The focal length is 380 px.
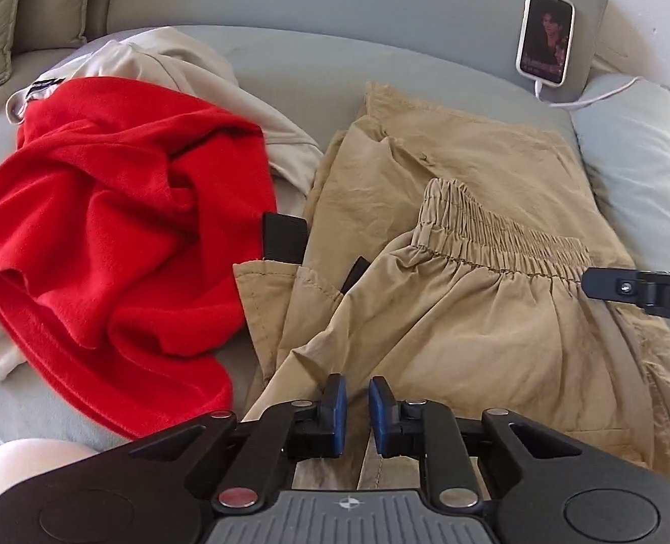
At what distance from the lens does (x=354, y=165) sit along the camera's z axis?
0.241 m

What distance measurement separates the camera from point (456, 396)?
142mm

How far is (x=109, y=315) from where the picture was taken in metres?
0.140

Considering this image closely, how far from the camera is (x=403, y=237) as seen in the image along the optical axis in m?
0.186

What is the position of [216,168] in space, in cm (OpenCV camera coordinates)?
(-6.7, -5.9, 19.9)

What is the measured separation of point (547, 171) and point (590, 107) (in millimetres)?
290

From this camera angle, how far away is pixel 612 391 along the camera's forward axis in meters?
0.147

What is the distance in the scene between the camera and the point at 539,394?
147 mm

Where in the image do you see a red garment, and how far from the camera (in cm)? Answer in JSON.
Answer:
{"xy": [109, 206], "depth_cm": 16.5}

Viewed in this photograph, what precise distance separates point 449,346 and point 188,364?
0.379 ft

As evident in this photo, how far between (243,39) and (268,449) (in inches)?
21.40

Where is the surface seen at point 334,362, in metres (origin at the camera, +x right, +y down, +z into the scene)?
(0.000, 0.035, 0.141)

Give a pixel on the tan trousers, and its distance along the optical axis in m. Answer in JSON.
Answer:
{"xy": [448, 266], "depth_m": 0.175}

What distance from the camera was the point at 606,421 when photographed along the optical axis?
139mm

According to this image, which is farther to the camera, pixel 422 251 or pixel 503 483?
pixel 422 251

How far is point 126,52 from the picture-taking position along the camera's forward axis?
8.26 inches

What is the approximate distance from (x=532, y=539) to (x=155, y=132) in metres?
0.230

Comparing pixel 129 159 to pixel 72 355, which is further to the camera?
pixel 129 159

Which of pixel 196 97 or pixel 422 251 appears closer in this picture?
pixel 422 251
